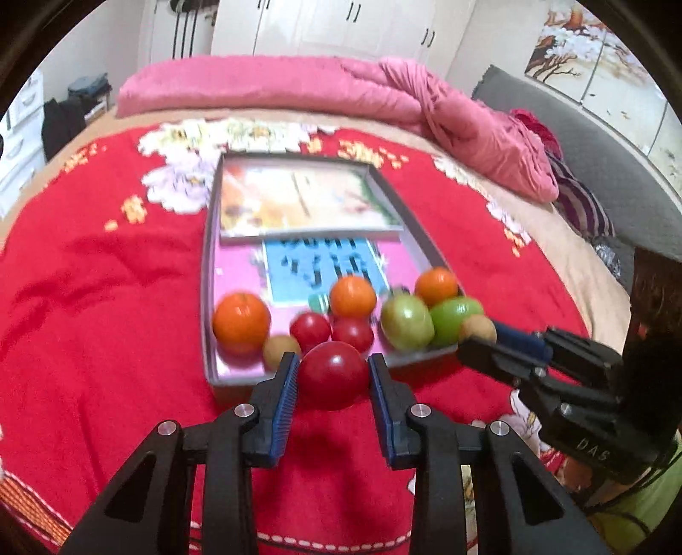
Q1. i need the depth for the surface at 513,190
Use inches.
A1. The surface at 513,190 sits about 25.0 inches away.

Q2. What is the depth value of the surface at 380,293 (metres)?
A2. The depth is 0.244 metres.

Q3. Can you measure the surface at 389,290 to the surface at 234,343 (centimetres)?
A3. Looks like 15.2 centimetres.

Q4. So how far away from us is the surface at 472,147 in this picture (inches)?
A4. Somewhere near 22.1 inches.

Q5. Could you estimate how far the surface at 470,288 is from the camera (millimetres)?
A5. The depth is 286 millimetres.

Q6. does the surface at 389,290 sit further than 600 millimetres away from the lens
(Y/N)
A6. N.

